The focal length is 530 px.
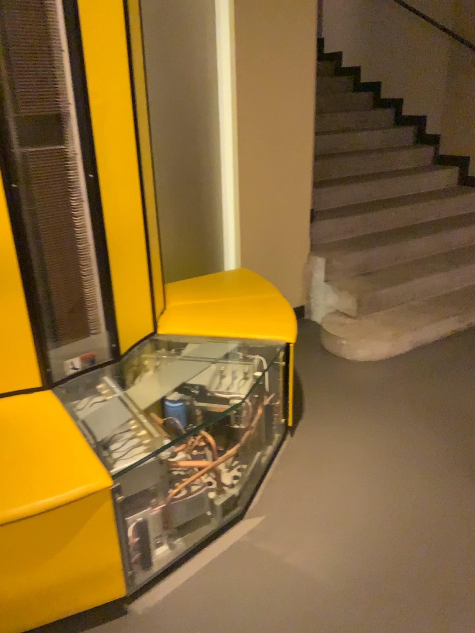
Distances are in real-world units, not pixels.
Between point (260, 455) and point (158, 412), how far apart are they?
0.54 m

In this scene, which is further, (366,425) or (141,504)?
(366,425)

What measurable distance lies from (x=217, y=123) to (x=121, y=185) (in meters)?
1.24

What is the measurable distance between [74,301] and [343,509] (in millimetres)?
1239

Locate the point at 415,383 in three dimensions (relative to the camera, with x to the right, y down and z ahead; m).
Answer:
(0.94, 0.39, 2.77)

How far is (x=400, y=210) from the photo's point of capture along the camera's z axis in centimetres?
412

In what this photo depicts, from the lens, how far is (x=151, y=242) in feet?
6.94

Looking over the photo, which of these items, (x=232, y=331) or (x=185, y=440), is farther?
(x=232, y=331)

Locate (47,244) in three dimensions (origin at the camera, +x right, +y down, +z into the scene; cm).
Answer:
(-62, -21, 174)

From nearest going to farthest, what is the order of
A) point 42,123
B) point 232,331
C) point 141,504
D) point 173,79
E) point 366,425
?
point 141,504, point 42,123, point 232,331, point 366,425, point 173,79

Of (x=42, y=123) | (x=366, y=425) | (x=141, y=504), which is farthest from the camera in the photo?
(x=366, y=425)

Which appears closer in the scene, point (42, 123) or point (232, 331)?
point (42, 123)

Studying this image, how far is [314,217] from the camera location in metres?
3.79

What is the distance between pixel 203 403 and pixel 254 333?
45 centimetres

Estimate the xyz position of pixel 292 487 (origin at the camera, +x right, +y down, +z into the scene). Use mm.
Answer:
(218, 697, 2076)

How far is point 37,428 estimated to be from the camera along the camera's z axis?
1.60 metres

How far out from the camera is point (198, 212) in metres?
3.13

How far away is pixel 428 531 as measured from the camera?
1839mm

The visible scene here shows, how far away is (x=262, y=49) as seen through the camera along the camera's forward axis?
2869mm

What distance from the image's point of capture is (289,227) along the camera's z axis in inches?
130

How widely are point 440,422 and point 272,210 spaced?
5.11 feet

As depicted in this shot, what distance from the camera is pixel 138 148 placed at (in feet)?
6.44

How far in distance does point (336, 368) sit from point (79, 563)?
184cm
